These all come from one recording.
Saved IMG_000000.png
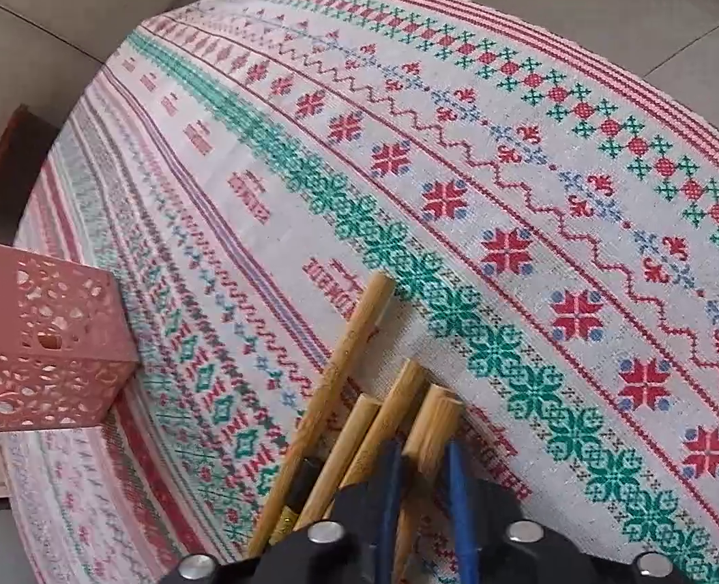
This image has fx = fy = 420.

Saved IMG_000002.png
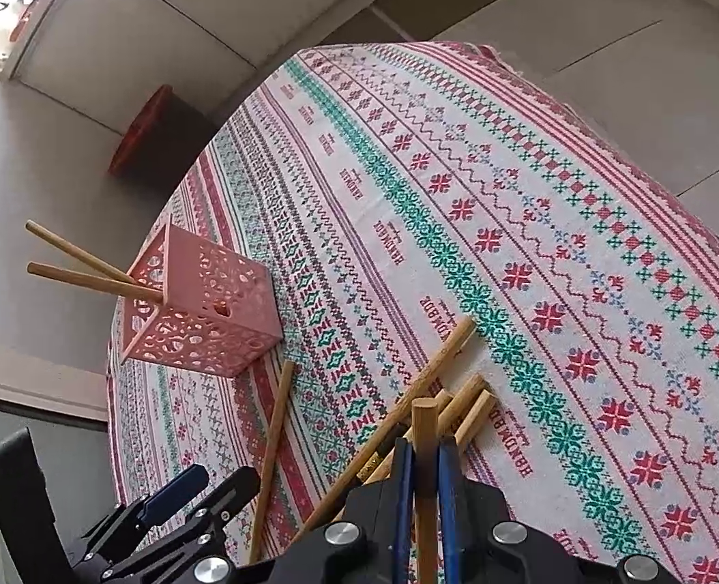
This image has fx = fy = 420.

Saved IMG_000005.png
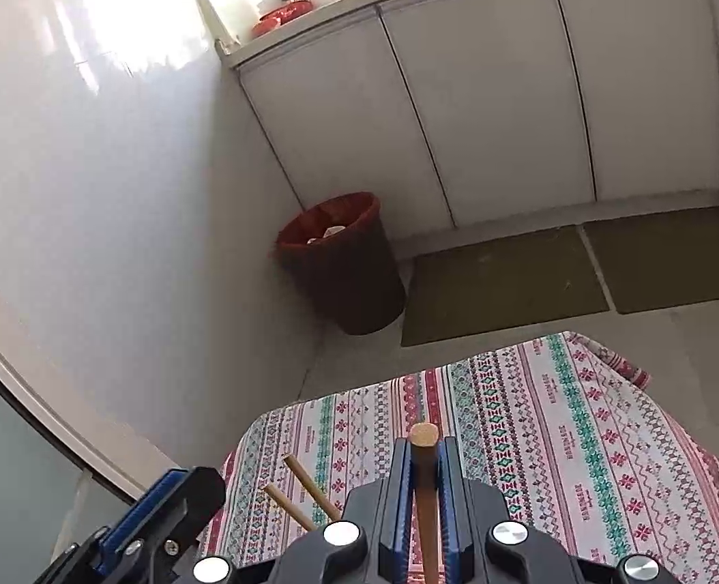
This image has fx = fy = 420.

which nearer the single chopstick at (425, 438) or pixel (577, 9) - the single chopstick at (425, 438)
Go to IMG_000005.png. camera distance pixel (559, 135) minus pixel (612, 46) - 182 millimetres
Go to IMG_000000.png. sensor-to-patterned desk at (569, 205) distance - 115 millimetres
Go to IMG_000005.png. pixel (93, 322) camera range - 531 millimetres
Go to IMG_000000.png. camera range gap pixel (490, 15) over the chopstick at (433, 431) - 35 millimetres
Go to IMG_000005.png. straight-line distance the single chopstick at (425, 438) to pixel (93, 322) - 592 millimetres
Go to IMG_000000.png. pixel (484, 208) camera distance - 128 millimetres
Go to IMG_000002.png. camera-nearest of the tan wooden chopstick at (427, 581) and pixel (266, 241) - the tan wooden chopstick at (427, 581)
